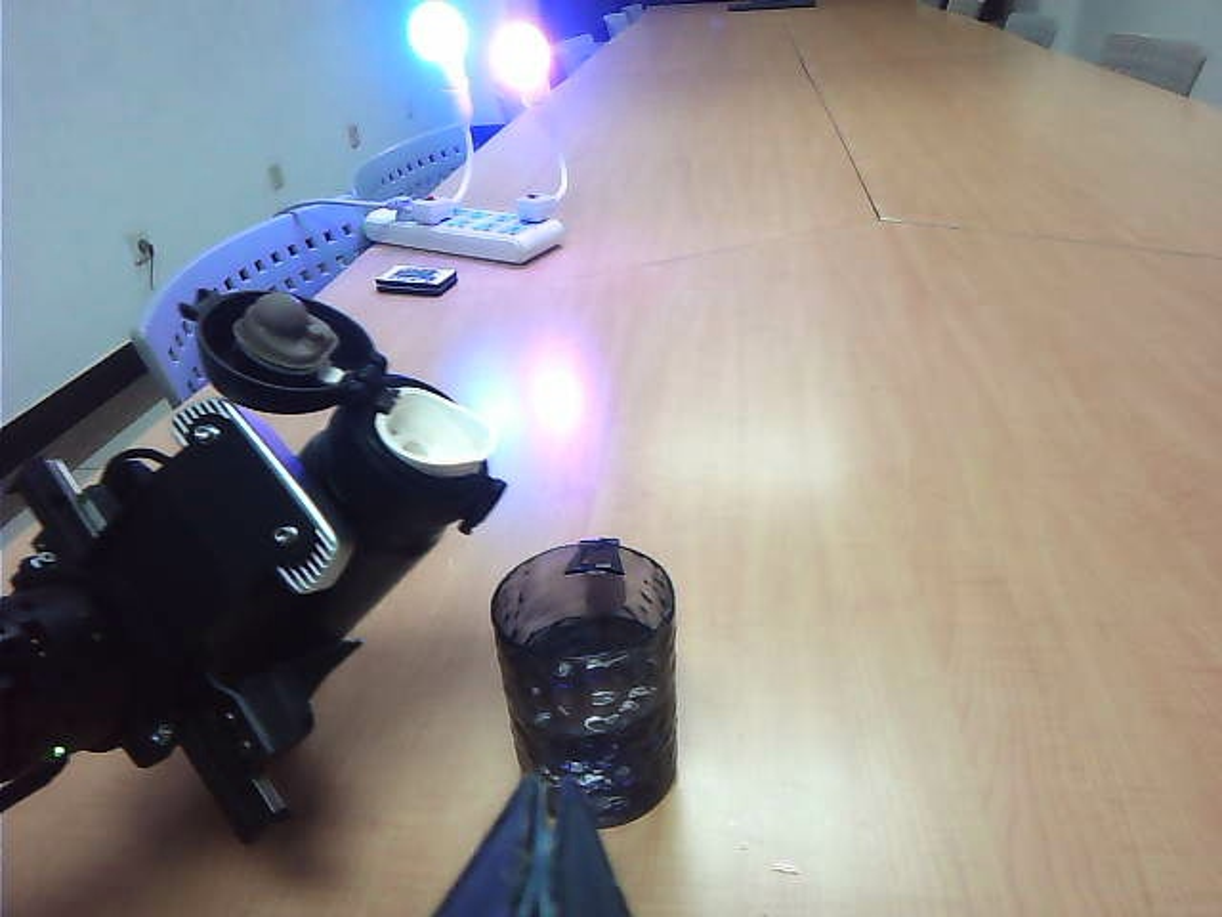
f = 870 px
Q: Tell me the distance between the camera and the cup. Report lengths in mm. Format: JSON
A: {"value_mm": 401}
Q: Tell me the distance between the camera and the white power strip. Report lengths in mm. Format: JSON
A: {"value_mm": 1122}
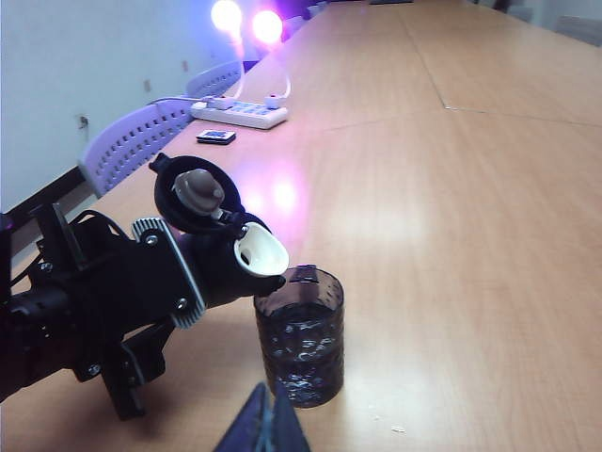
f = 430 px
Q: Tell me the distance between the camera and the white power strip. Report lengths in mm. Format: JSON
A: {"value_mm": 1126}
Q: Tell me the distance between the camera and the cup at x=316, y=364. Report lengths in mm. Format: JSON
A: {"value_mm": 358}
